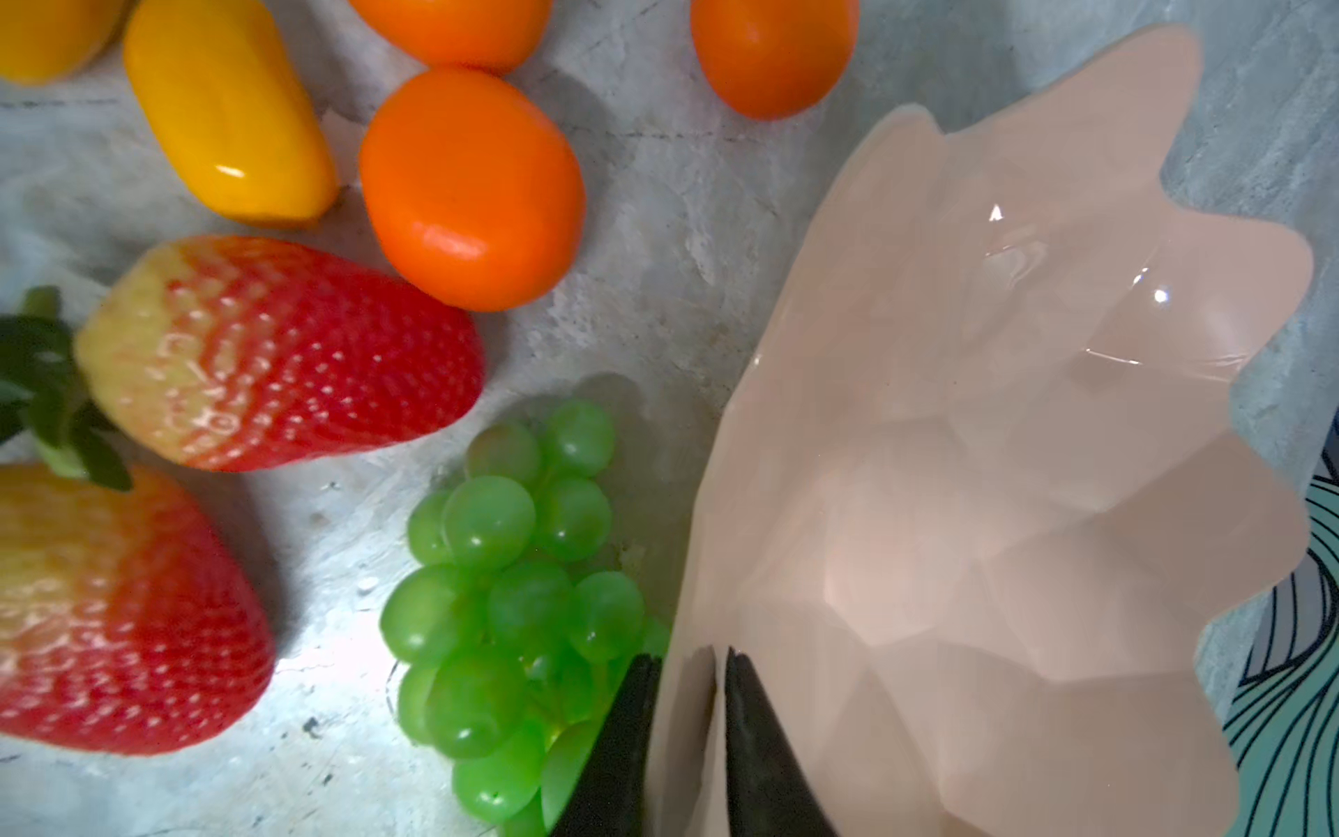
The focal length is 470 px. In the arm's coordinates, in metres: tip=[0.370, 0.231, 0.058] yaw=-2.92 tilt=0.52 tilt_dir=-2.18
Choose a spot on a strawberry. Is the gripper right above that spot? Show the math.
Strawberry: at (258, 353)
Where the gripper would land: (684, 682)
Error right in the picture: about -0.070 m
Error up in the picture: about 0.062 m
Picture right, in the arm's axes = (cos(yaw), sin(yaw)) = (cos(-2.92), sin(-2.92)) = (-0.976, -0.220)
Picture up, in the arm's axes = (-sin(yaw), cos(yaw)) = (0.220, -0.976)
Move = error right * picture right + error up * picture up = -0.070 * (-0.976, -0.220) + 0.062 * (0.220, -0.976) = (0.082, -0.045) m
Target = tip + move = (0.370, 0.231) + (0.082, -0.045) = (0.452, 0.186) m
Distance to move = sqrt(0.082^2 + (-0.045)^2) = 0.094 m
Lined up (within 0.02 m)? 0.094 >= 0.02, so no
